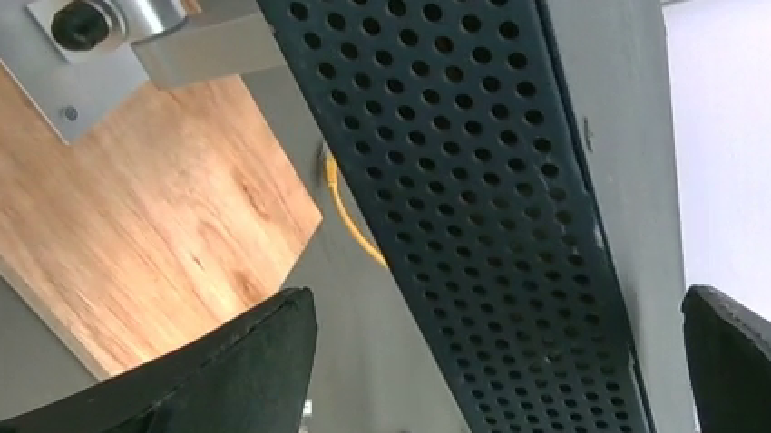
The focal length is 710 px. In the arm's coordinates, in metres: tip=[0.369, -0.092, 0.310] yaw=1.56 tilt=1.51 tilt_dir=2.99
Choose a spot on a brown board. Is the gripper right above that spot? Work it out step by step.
Brown board: at (142, 232)
Going straight down, the gripper lands at: (496, 302)
Offset right in the image ≈ 0.111 m, ignoring height (the point only appears left of the landing spot because of the viewpoint)
Offset up in the image ≈ 0.138 m
Image right, in the arm's axes = (cos(yaw), sin(yaw)) = (cos(1.56), sin(1.56)) = (0.011, 1.000)
Image up, in the arm's axes = (-sin(yaw), cos(yaw)) = (-1.000, 0.011)
Move = offset right × image right + offset up × image up = 0.111 × (0.011, 1.000) + 0.138 × (-1.000, 0.011) = (-0.137, 0.113) m
Goal = tip + move = (0.369, -0.092) + (-0.137, 0.113) = (0.232, 0.021) m
Distance to move = √((-0.137)² + 0.113²) = 0.178 m
Lined up (within 0.02 m)? 0.178 ≥ 0.02, so no
